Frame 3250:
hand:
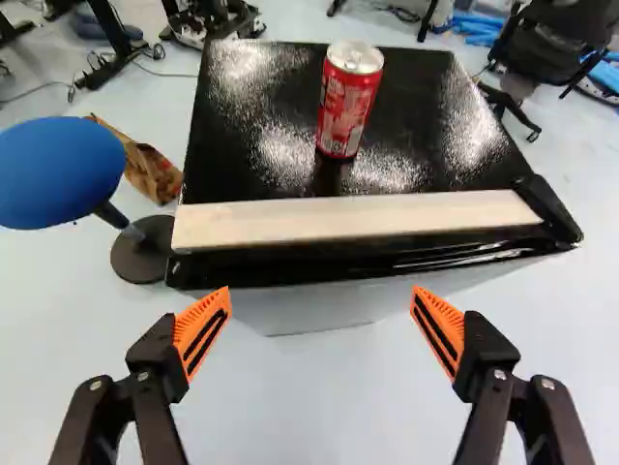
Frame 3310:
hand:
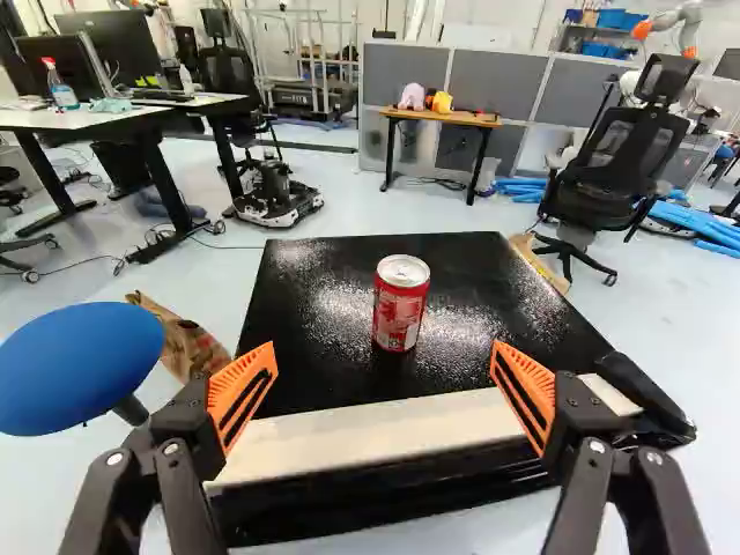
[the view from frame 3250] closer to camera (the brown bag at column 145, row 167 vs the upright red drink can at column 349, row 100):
The upright red drink can.
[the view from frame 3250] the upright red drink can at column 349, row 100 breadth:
5.7cm.
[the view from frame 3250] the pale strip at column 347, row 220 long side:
42.4cm.
